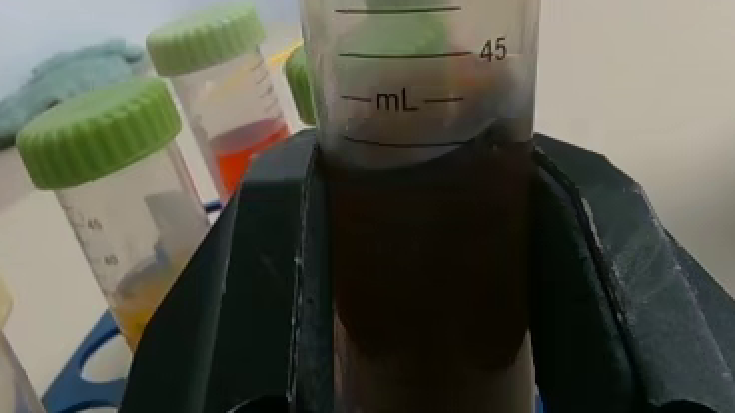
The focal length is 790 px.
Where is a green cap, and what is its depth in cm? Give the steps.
Position in the image: (100, 130)
Opposite edges: (25, 162), (172, 104)
Size in the image = sqrt((172 - 25)^2 + (162 - 104)^2) = 158 px
True size ≈ 3.2 cm
Distance = focal length * true size / size in the image = 790 * 3.2 / 158 = 16.0 cm
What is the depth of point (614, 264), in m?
0.067
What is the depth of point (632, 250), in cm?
6.9
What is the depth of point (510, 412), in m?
0.089
